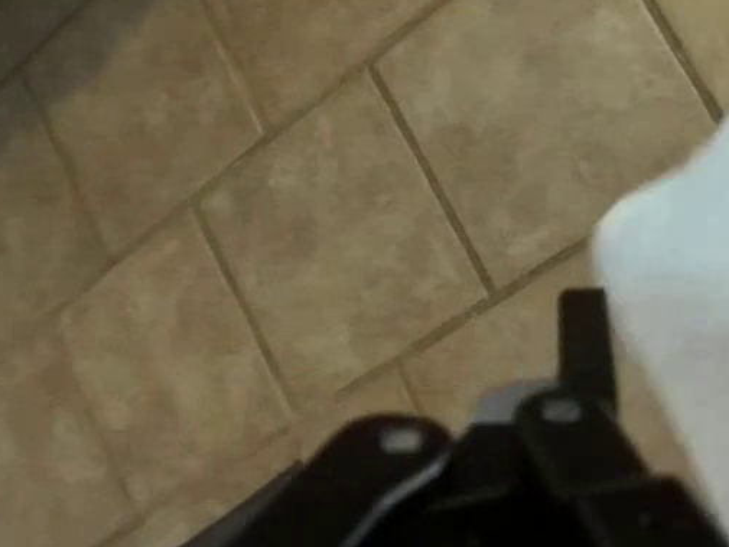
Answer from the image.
Question: Please compute the straight-line distance between the point at column 709, row 68 and the point at column 189, row 475. (Unit: cm)
Answer: ~84.7 cm.

Question: From the camera's point of view, how much farther is the point at column 22, row 394 than the point at column 459, row 465, in cm?
Answer: ~148.2 cm.

Question: distance from camera to the point at column 709, row 68, in cm?
Answer: ~99.2 cm.

